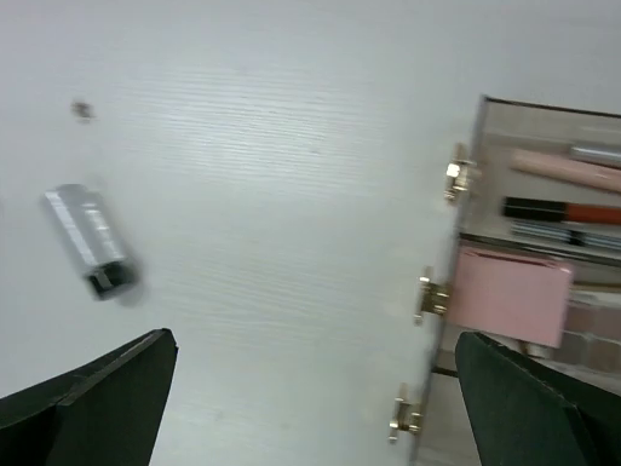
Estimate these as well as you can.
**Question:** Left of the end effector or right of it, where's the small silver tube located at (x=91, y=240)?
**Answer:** Should be left.

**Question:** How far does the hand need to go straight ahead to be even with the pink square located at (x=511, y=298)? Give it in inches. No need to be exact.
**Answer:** 4 in along the approach axis.

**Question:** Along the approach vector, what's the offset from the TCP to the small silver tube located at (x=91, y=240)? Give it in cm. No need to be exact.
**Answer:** Approximately 17 cm.

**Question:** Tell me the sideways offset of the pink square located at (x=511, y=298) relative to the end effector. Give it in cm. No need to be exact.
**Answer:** 12 cm to the right, roughly.

